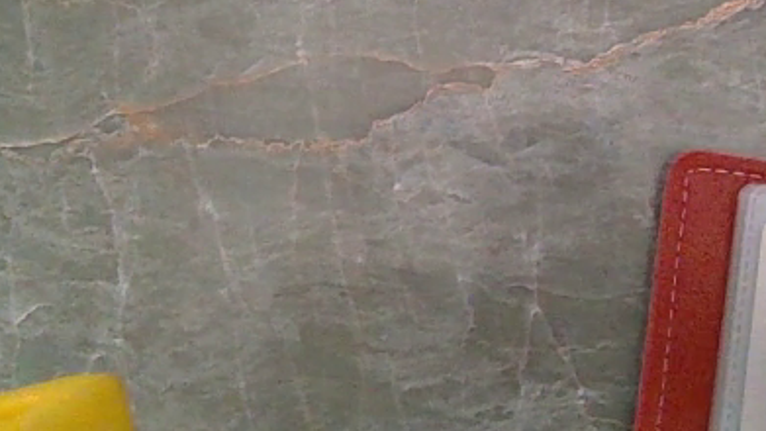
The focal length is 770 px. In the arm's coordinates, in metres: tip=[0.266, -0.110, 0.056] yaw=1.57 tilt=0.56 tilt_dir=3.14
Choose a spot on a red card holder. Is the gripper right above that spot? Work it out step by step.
Red card holder: at (704, 183)
Going straight down, the gripper lands at: (509, 325)
Offset right in the picture ~ 0.036 m
Offset up in the picture ~ 0.026 m
Picture right, in the arm's axes = (cos(yaw), sin(yaw)) = (cos(1.57), sin(1.57)) = (0.001, 1.000)
Picture up, in the arm's axes = (-sin(yaw), cos(yaw)) = (-1.000, 0.001)
Move = offset right * picture right + offset up * picture up = 0.036 * (0.001, 1.000) + 0.026 * (-1.000, 0.001) = (-0.026, 0.036) m
Target = tip + move = (0.266, -0.110) + (-0.026, 0.036) = (0.240, -0.074) m
Distance to move = sqrt((-0.026)**2 + 0.036**2) = 0.044 m
Lined up (within 0.02 m)? 0.044 >= 0.02, so no
